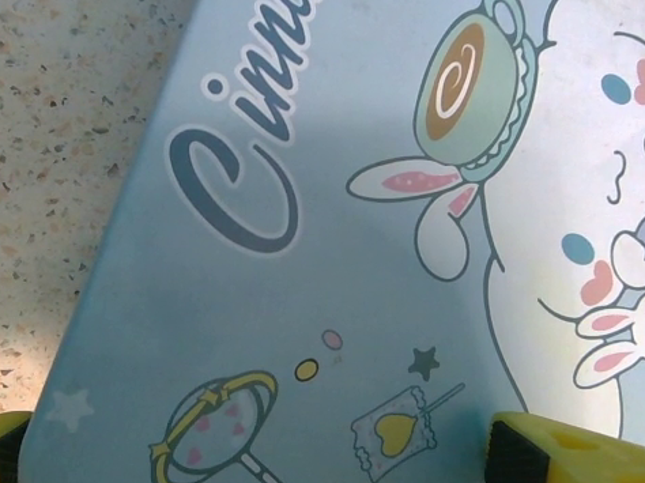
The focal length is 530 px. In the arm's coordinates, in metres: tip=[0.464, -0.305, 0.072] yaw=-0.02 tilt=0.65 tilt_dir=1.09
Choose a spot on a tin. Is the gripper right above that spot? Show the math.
Tin: pixel (268, 329)
Where the gripper would land: (261, 441)
Error right in the picture ≈ -0.003 m
Error up in the picture ≈ 0.021 m
Picture right, in the arm's axes = (cos(yaw), sin(yaw)) = (cos(-0.02), sin(-0.02)) = (1.000, -0.020)
Picture up, in the arm's axes = (-sin(yaw), cos(yaw)) = (0.020, 1.000)
Move = error right × picture right + error up × picture up = -0.003 × (1.000, -0.020) + 0.021 × (0.020, 1.000) = (-0.003, 0.021) m
Goal = tip + move = (0.464, -0.305) + (-0.003, 0.021) = (0.461, -0.284) m
Length of the move = √((-0.003)² + 0.021²) = 0.021 m
Lined up (within 0.02 m)? 0.021 ≥ 0.02, so no
